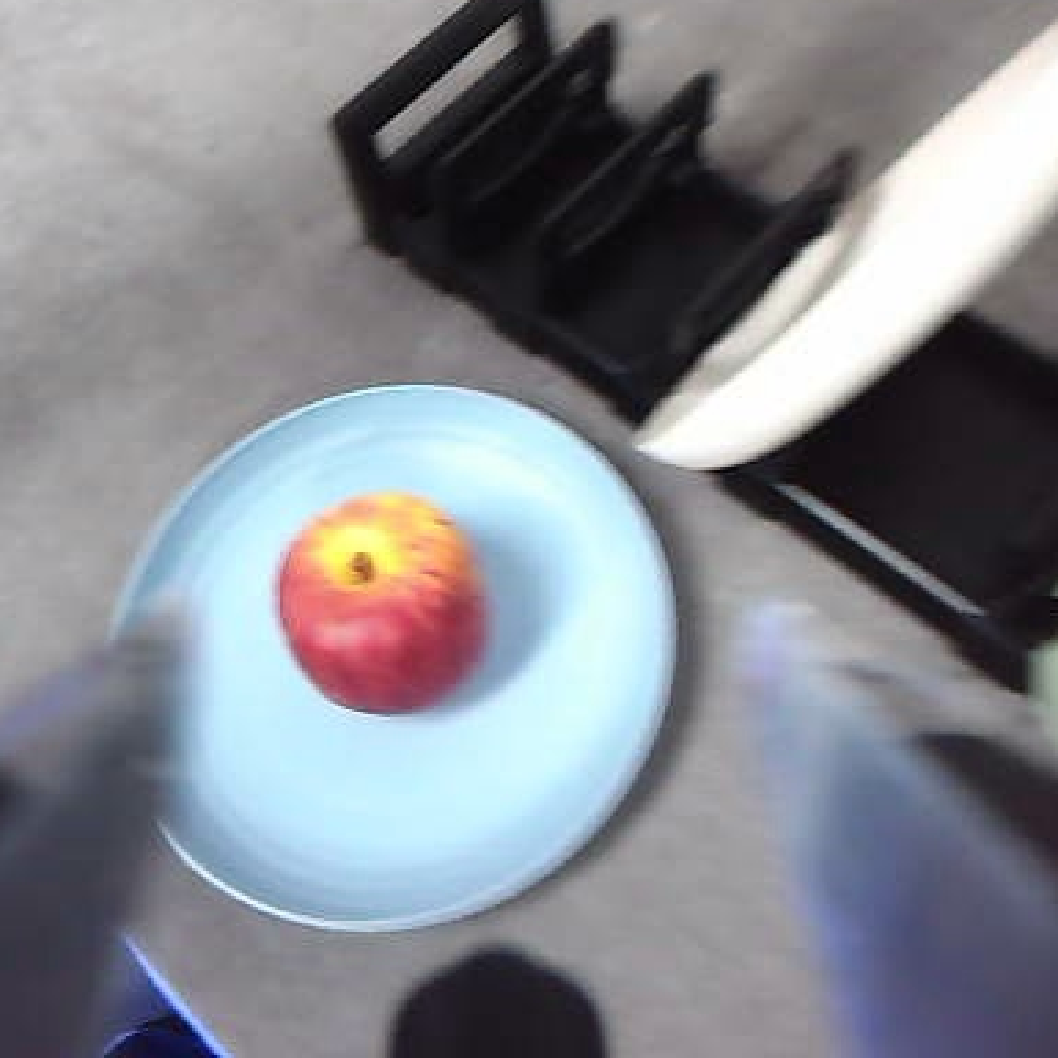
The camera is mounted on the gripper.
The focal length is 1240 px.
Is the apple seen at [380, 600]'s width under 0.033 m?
no
